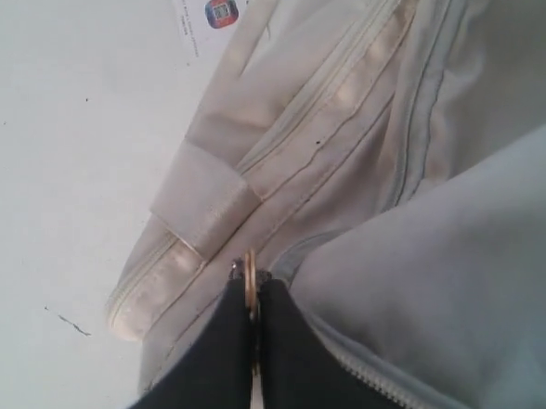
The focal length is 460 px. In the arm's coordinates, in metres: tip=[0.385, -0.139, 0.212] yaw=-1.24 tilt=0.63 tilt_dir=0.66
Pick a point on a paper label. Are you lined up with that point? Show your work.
Paper label: pixel (221, 10)
Spot straight below the gripper: (317, 307)
Error right in the image: about -0.067 m
Error up in the image: about 0.224 m
Image right, in the arm's axes = (cos(yaw), sin(yaw)) = (cos(-1.24), sin(-1.24)) = (0.325, -0.946)
Image up, in the arm's axes = (-sin(yaw), cos(yaw)) = (0.946, 0.325)
Move = error right * image right + error up * image up = -0.067 * (0.325, -0.946) + 0.224 * (0.946, 0.325) = (0.190, 0.136) m
New position = tip + move = (0.385, -0.139) + (0.190, 0.136) = (0.575, -0.003) m
Length of the move = sqrt(0.190^2 + 0.136^2) = 0.234 m
Lined up (within 0.02 m)? 0.234 >= 0.02, so no
